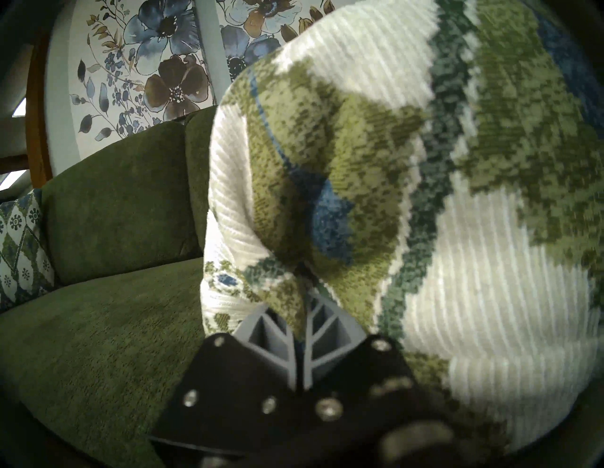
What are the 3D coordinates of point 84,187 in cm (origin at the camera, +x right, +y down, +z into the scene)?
(-70.9, -15.6, 63.0)

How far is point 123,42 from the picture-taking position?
0.81 meters

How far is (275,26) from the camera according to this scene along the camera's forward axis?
81.3 cm

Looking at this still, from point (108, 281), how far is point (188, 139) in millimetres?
462

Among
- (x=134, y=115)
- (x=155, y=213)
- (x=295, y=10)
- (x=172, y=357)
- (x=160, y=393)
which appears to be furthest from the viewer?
(x=134, y=115)

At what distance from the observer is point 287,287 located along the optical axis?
9.9 centimetres

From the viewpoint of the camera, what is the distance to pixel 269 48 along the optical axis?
844mm

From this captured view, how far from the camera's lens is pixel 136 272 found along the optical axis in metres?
0.56

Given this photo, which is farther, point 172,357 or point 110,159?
point 110,159

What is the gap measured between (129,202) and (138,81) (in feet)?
2.33

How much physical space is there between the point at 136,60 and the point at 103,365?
1.27m

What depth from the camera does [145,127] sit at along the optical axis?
0.94 metres

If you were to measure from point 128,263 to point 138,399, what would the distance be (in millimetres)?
604

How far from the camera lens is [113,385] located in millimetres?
159

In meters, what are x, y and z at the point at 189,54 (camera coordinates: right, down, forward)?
(-0.480, -0.777, 0.850)

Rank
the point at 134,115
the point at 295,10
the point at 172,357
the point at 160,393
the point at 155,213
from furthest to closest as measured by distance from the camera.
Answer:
the point at 134,115
the point at 295,10
the point at 155,213
the point at 172,357
the point at 160,393

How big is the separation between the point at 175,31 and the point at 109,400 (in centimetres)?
129.6

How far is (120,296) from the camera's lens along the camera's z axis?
14.74 inches

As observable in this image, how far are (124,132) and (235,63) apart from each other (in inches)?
24.27

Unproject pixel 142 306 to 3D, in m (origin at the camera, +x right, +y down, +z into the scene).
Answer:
(-0.236, 0.106, 0.313)

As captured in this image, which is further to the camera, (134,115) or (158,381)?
(134,115)

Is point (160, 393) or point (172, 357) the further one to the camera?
point (172, 357)

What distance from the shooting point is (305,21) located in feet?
2.64
